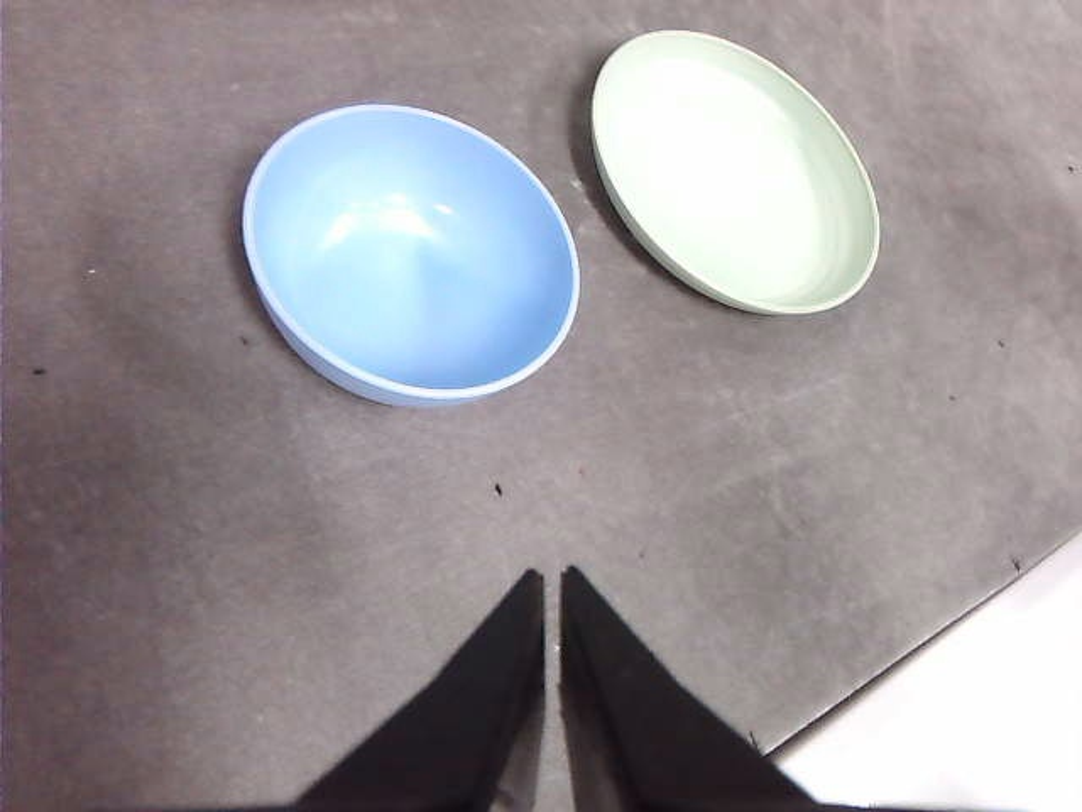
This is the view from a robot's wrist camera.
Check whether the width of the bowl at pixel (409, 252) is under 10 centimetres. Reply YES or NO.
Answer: NO
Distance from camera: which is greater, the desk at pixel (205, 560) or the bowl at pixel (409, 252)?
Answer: The bowl
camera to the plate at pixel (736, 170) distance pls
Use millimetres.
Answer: Approximately 490 millimetres
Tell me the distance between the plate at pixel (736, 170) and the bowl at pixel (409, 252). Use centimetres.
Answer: Approximately 23.9 centimetres
